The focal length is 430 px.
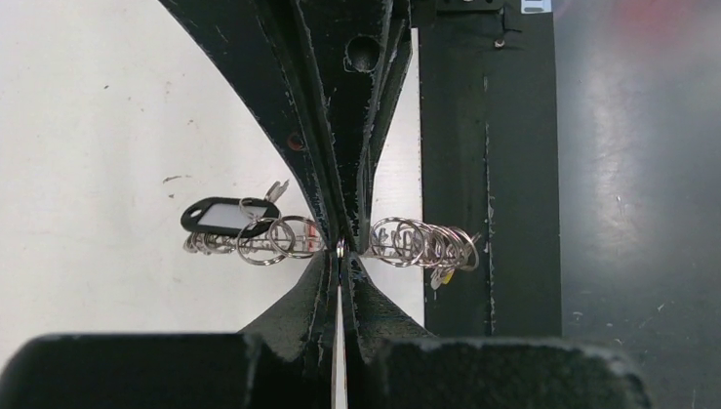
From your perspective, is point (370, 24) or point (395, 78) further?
point (395, 78)

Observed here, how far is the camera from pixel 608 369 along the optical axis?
0.033m

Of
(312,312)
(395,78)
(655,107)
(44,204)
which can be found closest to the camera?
(312,312)

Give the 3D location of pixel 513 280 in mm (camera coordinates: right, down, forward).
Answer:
(141, 70, 394)

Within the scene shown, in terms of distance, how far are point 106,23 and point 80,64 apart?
0.045 meters

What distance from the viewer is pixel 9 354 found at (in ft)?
1.228

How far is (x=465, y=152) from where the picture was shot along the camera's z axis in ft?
1.304

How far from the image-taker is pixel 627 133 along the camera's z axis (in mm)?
405

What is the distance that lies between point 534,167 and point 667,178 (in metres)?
0.128

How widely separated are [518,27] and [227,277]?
0.357 m

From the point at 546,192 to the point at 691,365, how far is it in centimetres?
20.8

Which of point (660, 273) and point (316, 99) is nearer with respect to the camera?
point (316, 99)

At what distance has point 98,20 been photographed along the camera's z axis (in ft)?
1.260

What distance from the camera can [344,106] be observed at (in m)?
0.107

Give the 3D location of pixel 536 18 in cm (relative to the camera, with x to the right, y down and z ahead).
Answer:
(16.5, -17.6, 40.4)

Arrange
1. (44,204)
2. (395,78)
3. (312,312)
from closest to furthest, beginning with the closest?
(312,312) → (395,78) → (44,204)

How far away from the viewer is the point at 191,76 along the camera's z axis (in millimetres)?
386

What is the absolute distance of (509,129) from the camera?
1.311 feet

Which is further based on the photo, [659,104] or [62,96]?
[659,104]

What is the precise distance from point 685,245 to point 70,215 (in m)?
0.572

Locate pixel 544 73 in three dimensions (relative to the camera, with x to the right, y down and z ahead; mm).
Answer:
(172, -122, 403)

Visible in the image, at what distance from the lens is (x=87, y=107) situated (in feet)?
1.249

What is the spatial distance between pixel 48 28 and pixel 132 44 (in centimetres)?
8.0
